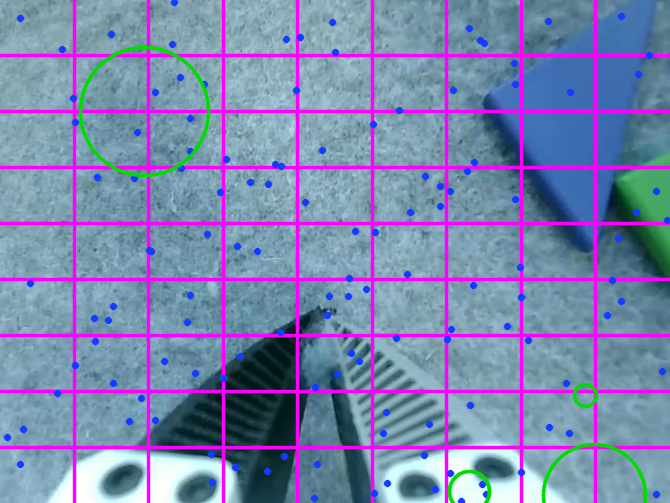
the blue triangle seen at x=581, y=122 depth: 11.1 cm
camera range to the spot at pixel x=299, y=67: 13.9 cm
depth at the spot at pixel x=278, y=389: 10.0 cm
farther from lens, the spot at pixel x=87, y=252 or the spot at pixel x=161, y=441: The spot at pixel x=87, y=252
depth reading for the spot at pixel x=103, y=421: 14.6 cm
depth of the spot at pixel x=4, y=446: 15.4 cm
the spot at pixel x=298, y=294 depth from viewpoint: 13.4 cm
